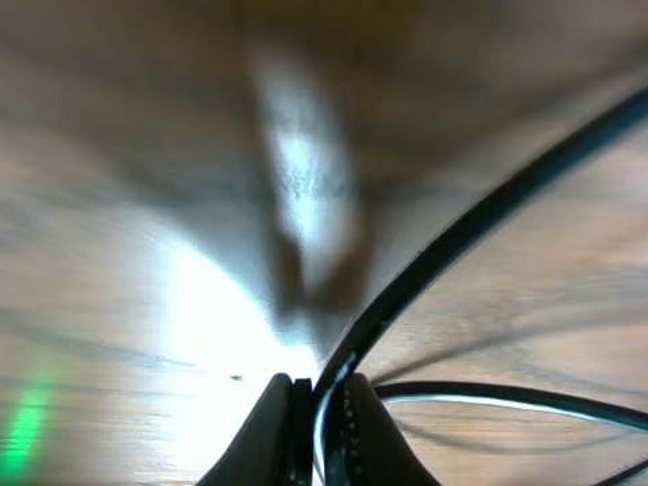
**From this vantage point, how far off is the surface at (243, 62)? Use inches. Leave out the unit.**
1.9

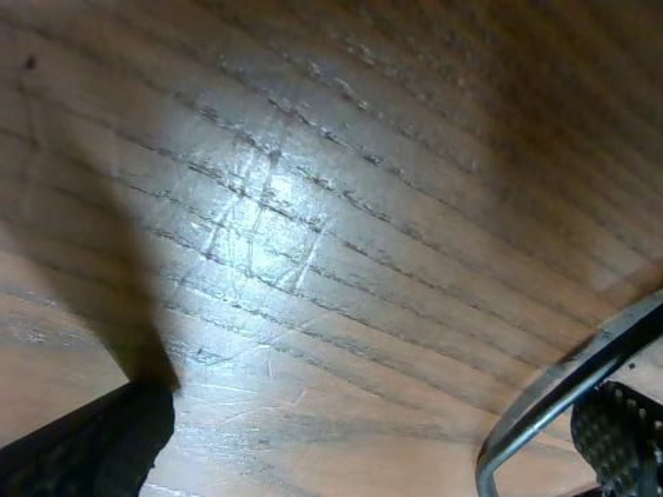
**From this vantage point, how far off is the surface at (220, 449)? Use inches. Leave out the unit.**
4.6

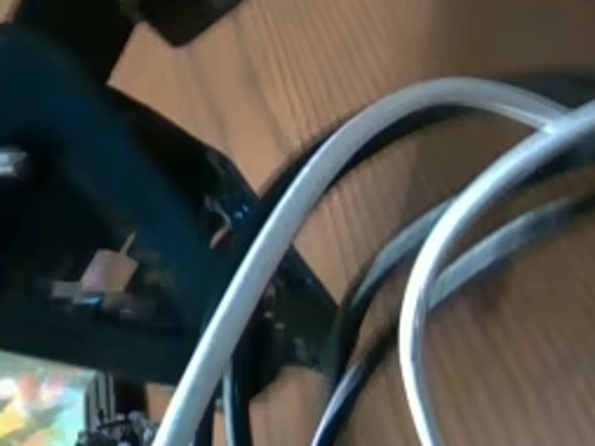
**From this vantage point, how far off is the surface at (311, 426)? Use inches. Leave out the unit.**
12.1

